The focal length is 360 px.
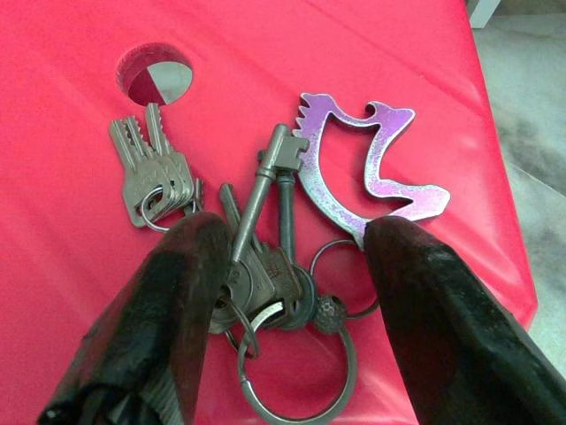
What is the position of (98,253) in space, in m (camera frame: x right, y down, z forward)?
(-0.060, 0.014, 0.117)

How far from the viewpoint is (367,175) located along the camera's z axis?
0.116 metres

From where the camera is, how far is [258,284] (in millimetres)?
101

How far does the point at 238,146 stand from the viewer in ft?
0.420

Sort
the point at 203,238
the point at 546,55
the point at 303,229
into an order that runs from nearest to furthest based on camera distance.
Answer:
the point at 203,238, the point at 303,229, the point at 546,55

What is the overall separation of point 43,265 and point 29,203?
0.081ft

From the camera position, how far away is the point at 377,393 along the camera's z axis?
0.314ft

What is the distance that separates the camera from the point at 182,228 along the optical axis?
90 mm

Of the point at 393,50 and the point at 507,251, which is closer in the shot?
the point at 507,251

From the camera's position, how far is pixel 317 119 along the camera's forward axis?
12.4 cm

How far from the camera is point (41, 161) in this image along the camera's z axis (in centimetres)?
13.1

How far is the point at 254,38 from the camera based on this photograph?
14.3 cm

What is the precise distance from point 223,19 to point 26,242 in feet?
0.370

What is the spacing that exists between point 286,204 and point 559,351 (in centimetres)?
55.4

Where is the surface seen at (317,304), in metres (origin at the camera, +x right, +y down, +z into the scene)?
(0.010, 0.027, 0.101)

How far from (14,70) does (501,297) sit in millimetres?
200

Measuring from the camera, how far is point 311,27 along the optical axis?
14.2 centimetres

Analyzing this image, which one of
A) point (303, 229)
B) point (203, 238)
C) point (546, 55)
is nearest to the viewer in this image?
point (203, 238)

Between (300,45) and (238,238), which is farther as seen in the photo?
(300,45)

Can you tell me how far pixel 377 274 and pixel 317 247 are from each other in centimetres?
2.3

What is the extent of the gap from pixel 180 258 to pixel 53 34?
14.1 cm

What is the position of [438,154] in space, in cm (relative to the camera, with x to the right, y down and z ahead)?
(5.4, -1.9, 12.1)

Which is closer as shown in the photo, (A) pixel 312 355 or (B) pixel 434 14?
(A) pixel 312 355
